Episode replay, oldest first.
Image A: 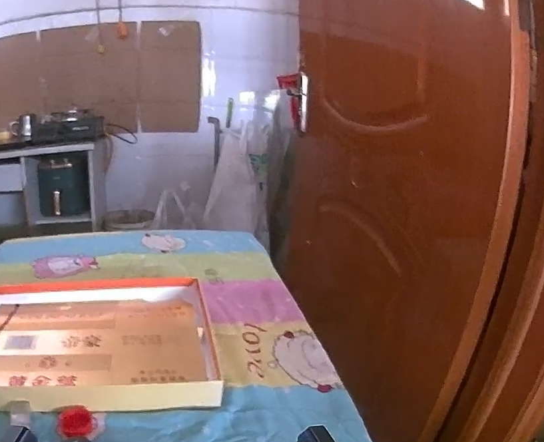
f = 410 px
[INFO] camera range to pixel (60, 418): 29.8 cm
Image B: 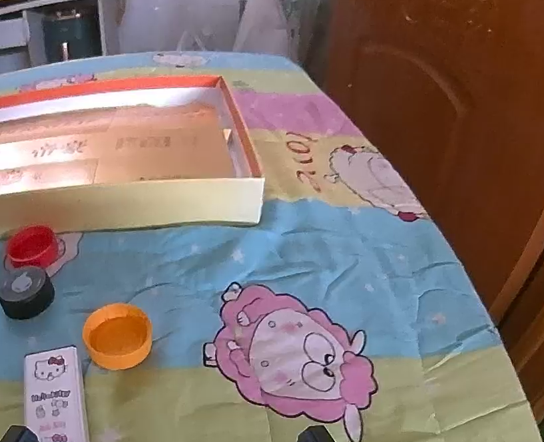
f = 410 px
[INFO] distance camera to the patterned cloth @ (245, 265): 22.3 cm
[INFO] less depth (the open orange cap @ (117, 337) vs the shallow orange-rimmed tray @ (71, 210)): The open orange cap
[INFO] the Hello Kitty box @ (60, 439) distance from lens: 11.8 cm
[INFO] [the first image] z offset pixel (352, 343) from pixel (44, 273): 32.7 cm
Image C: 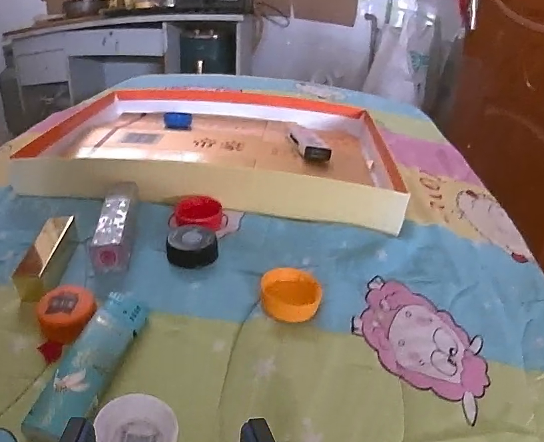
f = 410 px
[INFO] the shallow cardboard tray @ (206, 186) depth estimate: 27.6 cm
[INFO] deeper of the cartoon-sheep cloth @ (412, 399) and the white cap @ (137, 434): The cartoon-sheep cloth
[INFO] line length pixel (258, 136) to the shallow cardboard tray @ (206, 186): 15.2 cm
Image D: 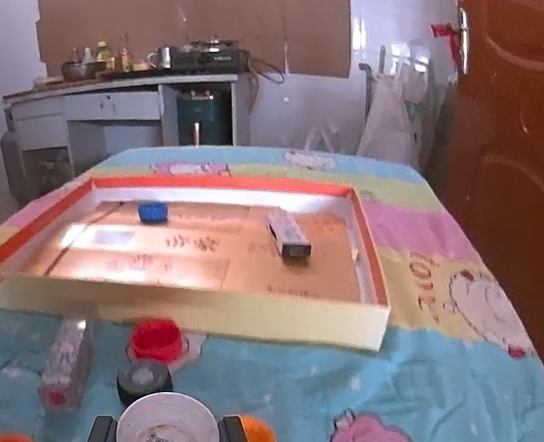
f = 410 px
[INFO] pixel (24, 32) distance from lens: 212.2 cm
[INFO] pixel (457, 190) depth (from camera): 105.8 cm
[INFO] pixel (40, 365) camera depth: 20.9 cm
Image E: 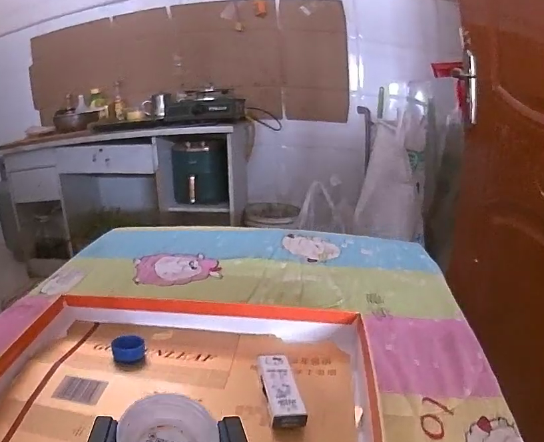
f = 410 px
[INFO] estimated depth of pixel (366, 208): 155.4 cm
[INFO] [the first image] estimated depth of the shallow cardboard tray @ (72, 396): 31.4 cm
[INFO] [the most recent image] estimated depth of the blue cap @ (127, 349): 31.8 cm
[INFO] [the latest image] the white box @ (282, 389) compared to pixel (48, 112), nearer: The white box @ (282, 389)
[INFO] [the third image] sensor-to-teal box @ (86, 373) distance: 14.2 cm
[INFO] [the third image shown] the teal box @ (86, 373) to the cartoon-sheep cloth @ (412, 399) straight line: 14.2 cm
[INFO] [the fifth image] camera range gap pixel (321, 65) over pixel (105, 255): 145.6 cm
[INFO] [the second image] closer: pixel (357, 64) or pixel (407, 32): Pixel (407, 32)
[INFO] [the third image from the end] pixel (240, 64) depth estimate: 175.8 cm
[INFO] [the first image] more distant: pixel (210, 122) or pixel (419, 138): Pixel (210, 122)
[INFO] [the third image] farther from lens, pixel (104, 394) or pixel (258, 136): Pixel (258, 136)
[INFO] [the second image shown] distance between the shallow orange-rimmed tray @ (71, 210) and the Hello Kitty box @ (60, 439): 14.4 cm
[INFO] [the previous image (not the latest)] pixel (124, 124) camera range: 206.6 cm
